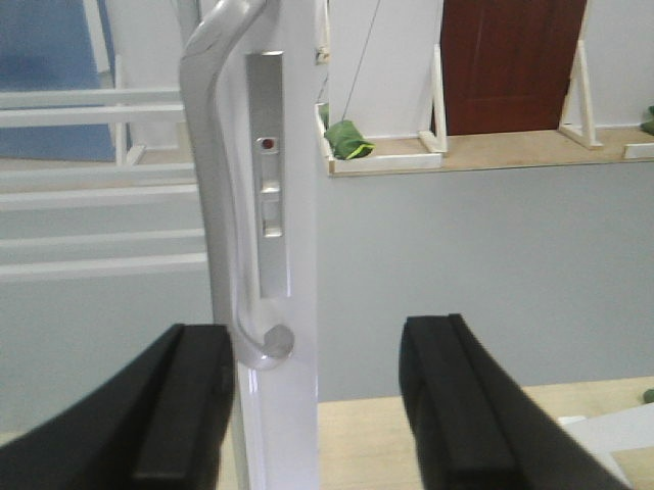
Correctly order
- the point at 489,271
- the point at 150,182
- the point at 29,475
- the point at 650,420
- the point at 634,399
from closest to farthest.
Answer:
the point at 29,475, the point at 150,182, the point at 650,420, the point at 634,399, the point at 489,271

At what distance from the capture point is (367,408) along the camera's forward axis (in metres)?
1.32

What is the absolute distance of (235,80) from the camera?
0.37 m

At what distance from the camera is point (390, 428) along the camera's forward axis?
1267 millimetres

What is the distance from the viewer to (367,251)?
6.856ft

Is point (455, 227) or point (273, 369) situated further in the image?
point (455, 227)

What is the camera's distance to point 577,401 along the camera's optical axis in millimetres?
1333

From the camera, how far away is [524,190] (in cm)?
258.9

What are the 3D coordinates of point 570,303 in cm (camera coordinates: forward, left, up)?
(175.3, -88.2, -27.7)

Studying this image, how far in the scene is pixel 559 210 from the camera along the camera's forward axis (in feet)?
7.82

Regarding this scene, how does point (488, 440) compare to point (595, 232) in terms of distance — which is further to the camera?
point (595, 232)

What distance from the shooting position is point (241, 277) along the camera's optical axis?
43.6 centimetres

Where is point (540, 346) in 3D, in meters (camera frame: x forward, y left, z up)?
(1.566, -0.694, -0.379)

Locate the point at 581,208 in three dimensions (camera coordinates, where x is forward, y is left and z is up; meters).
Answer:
(2.381, -1.252, 0.067)

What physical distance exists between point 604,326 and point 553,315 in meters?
0.15

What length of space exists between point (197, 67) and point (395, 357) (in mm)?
1346

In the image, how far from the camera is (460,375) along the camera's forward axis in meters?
0.09

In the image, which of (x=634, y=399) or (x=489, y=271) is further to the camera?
(x=489, y=271)

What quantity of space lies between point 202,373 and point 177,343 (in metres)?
0.01

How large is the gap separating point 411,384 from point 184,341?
4.8cm

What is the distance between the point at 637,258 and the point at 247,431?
77.58 inches

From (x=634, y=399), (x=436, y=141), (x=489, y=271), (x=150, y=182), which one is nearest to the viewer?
(x=150, y=182)

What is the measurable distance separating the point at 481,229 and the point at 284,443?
1.87m
